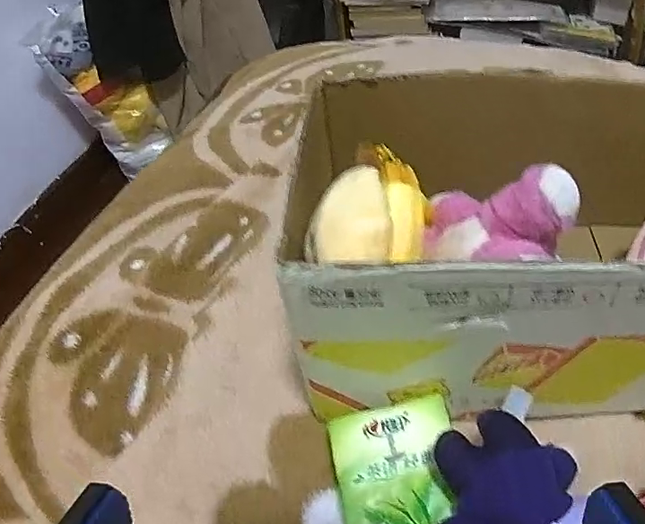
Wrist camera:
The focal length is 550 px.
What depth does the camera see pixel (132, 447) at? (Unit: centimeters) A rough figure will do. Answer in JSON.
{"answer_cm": 26}

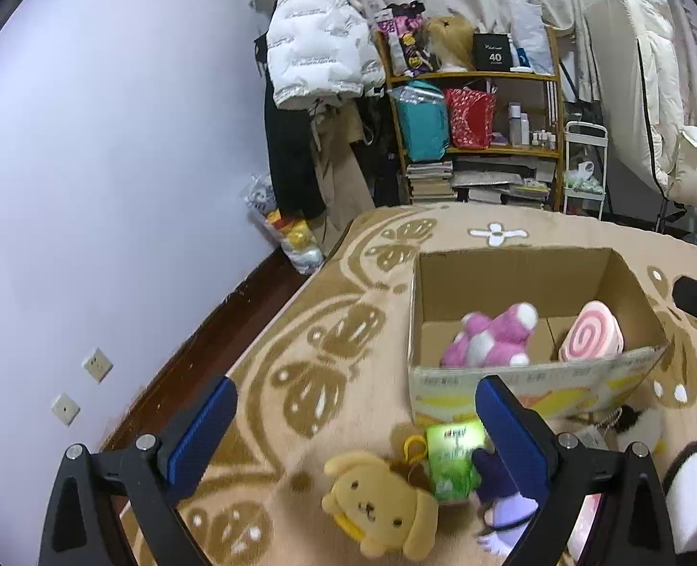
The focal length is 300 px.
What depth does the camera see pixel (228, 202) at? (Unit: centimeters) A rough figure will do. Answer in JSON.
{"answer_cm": 111}

